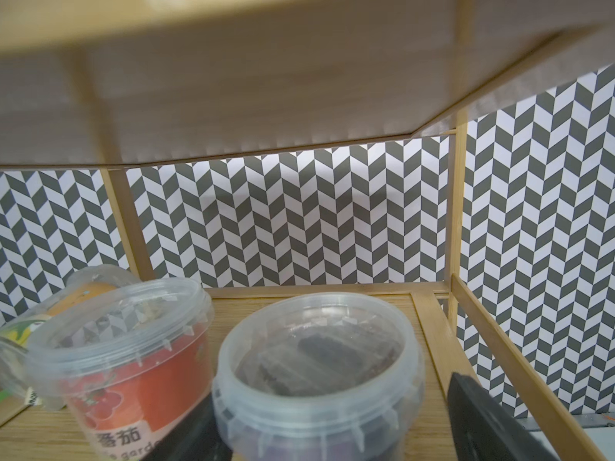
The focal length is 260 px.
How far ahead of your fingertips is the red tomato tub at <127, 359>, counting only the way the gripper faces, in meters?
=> 0.010 m
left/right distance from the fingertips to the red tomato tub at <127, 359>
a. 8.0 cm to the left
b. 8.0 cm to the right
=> a
